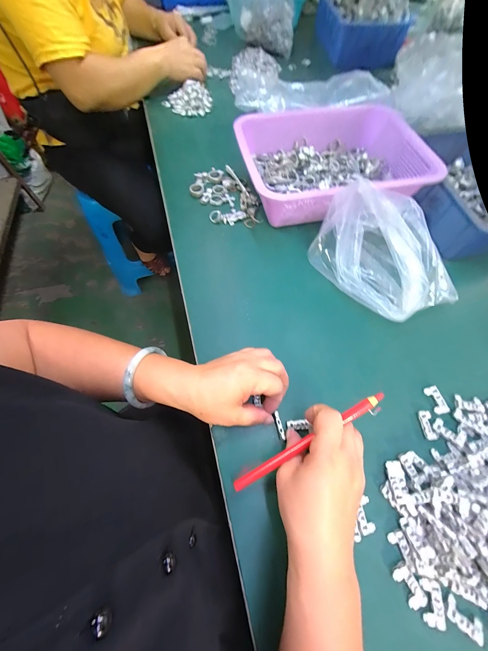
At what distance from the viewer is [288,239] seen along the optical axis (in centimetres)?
41.4

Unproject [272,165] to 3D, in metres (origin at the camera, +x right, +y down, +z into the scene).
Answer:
(0.051, -0.287, 0.421)

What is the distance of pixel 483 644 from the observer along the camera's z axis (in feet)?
0.654

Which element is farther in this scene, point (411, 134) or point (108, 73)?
point (108, 73)

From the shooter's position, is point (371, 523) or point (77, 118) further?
point (77, 118)

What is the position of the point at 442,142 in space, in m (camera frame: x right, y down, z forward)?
(0.386, -0.356, 0.458)

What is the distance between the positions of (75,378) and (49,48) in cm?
64.4

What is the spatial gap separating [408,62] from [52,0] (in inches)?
33.89

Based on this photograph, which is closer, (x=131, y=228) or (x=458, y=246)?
(x=458, y=246)

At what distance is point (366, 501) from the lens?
0.797 ft

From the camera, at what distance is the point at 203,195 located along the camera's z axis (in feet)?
1.415

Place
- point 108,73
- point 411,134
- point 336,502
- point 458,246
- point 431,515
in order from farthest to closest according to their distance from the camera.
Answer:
1. point 108,73
2. point 411,134
3. point 458,246
4. point 431,515
5. point 336,502

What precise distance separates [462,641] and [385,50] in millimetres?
1200

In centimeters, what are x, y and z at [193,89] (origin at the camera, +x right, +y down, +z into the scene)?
(-11.8, -55.0, 54.8)

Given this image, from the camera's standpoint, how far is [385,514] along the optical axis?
0.239m

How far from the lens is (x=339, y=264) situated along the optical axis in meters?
0.340

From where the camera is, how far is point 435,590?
0.700 ft

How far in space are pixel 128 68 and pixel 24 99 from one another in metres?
0.279

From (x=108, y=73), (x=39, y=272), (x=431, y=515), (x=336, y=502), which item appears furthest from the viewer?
(x=39, y=272)

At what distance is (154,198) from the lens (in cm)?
70.4

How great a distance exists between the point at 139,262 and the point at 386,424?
1.038 metres

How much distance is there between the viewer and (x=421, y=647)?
0.658 feet
